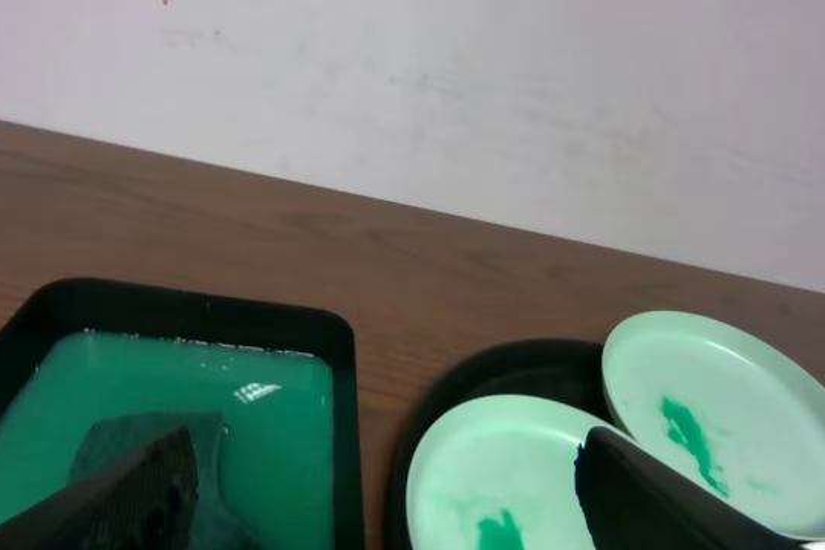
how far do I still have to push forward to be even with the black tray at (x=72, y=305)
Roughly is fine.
192 millimetres.
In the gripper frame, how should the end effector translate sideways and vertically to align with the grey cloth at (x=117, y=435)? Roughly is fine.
Left by 127 millimetres, then down by 97 millimetres.
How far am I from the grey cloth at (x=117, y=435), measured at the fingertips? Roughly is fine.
191 millimetres.
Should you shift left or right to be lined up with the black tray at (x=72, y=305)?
Left.
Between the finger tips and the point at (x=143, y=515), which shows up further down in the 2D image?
The point at (x=143, y=515).
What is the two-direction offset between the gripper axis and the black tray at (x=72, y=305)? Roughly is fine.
Left by 192 millimetres, then down by 76 millimetres.
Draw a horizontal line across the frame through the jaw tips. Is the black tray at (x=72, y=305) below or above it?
Above.
